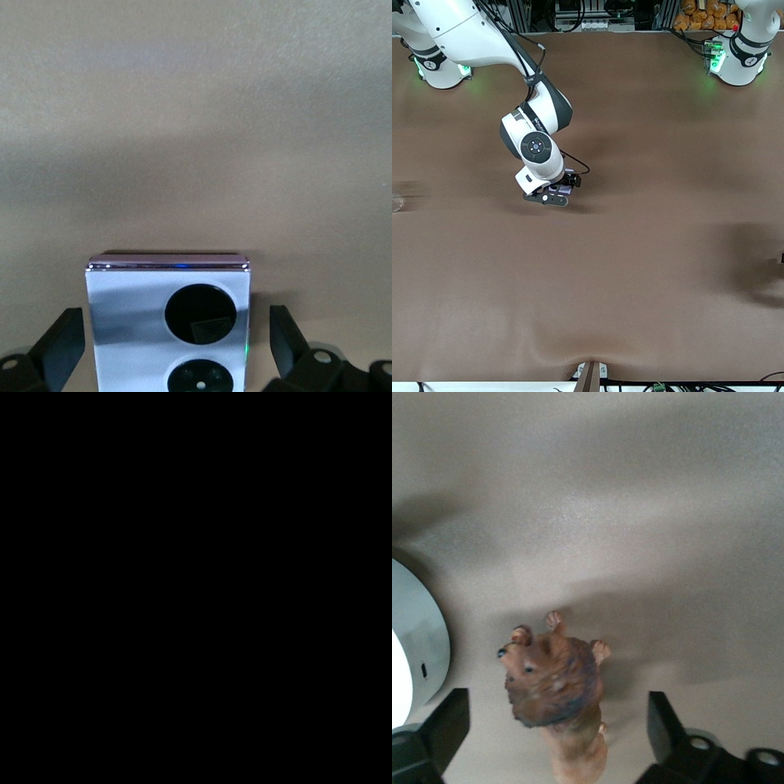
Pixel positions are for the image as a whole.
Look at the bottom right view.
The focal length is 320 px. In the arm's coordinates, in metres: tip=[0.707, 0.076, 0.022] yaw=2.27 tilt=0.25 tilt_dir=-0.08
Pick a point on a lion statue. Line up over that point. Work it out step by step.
Lion statue: at (555, 690)
Where the gripper would land: (559, 711)
Gap right in the image ≈ 0.012 m
Gap up in the image ≈ 0.044 m
Image right, in the arm's axes = (cos(yaw), sin(yaw)) = (cos(2.27), sin(2.27)) = (-0.644, 0.765)
Image up, in the arm's axes = (-sin(yaw), cos(yaw)) = (-0.765, -0.644)
Move = gap right × image right + gap up × image up = 0.012 × (-0.644, 0.765) + 0.044 × (-0.765, -0.644) = (-0.041, -0.019) m
Target = tip + move = (0.707, 0.076) + (-0.041, -0.019) = (0.666, 0.057) m
Distance to move = √((-0.041)² + (-0.019)²) = 0.045 m
Lined up to begin with (within 0.02 m)? 0.045 ≥ 0.02, so no
